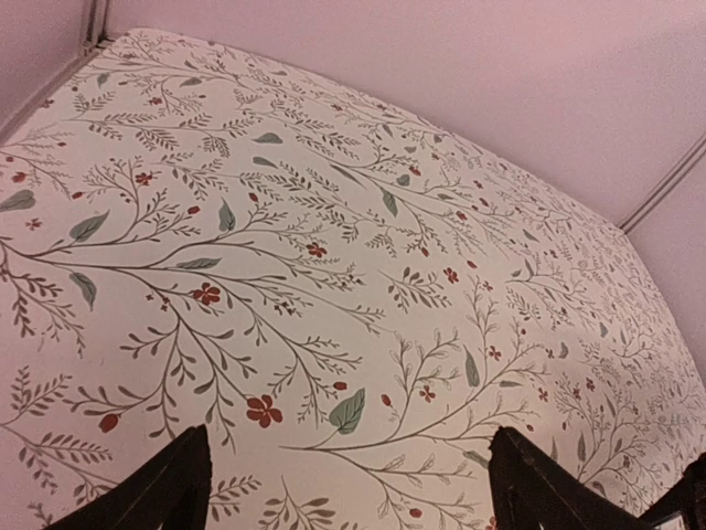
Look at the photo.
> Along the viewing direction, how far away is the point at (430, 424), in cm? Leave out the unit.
22.0
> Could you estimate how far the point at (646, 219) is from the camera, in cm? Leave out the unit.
77.6
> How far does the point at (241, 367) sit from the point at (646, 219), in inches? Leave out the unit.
40.8
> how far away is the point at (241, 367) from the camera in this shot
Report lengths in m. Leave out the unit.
0.192
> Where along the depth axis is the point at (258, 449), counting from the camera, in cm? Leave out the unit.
16.8
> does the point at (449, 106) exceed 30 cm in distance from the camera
yes
